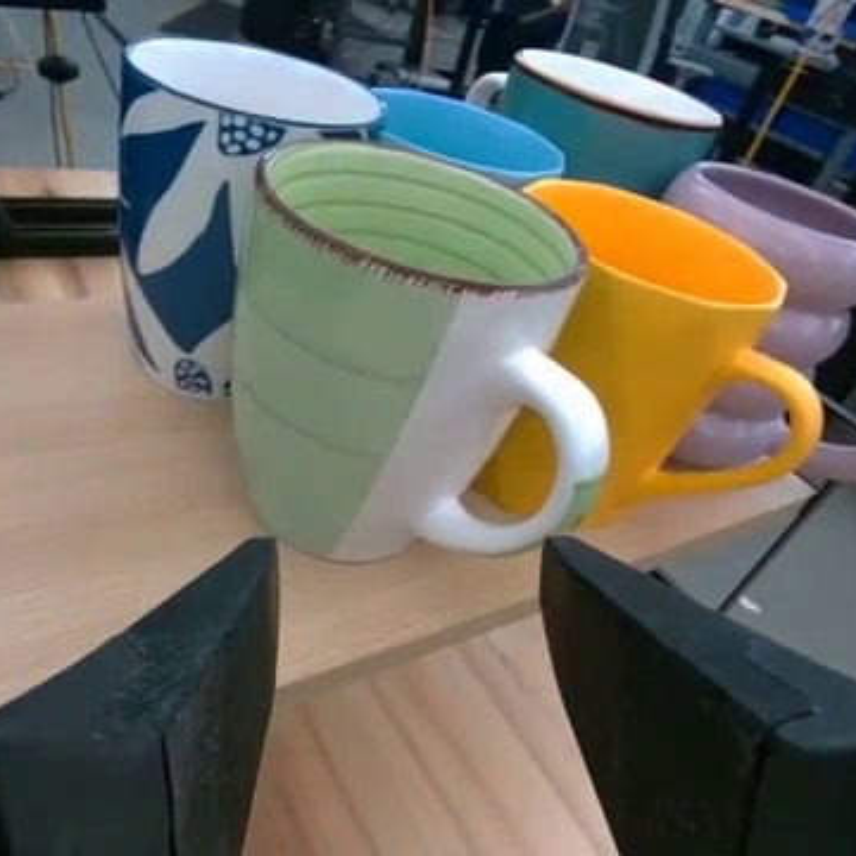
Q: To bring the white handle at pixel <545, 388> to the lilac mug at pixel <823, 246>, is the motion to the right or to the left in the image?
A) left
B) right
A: B
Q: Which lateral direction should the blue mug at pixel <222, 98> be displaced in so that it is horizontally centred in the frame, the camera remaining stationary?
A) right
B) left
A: A
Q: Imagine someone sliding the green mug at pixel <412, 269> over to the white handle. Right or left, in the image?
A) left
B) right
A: B
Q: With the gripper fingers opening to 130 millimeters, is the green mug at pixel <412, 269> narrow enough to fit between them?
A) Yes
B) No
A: A
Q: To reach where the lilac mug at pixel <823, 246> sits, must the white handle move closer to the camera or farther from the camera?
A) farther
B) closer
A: A
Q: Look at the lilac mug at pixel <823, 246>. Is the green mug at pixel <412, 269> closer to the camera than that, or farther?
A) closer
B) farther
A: A
